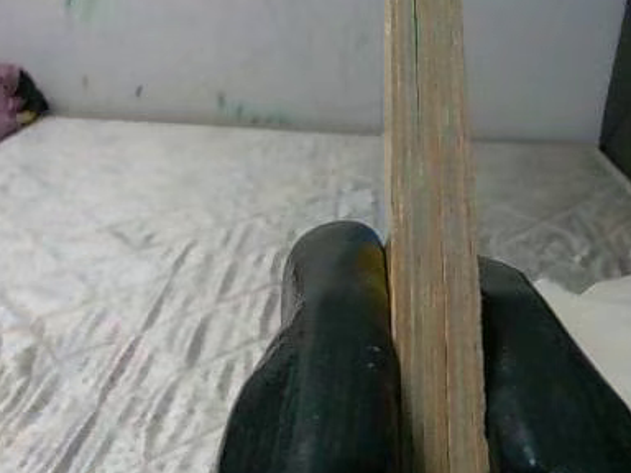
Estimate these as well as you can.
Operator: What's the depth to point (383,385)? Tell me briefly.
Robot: Maybe 64 millimeters.
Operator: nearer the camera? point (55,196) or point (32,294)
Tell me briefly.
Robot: Looks like point (32,294).
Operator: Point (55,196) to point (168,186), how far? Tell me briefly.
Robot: Looks like 187 millimeters.
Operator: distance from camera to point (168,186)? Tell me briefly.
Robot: Roughly 1212 millimeters.
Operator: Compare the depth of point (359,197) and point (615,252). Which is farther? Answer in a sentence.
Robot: Point (359,197) lies farther out.
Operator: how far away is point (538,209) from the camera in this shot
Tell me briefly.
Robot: Maybe 1162 millimeters.
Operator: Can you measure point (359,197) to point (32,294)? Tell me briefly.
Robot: Approximately 552 millimeters.
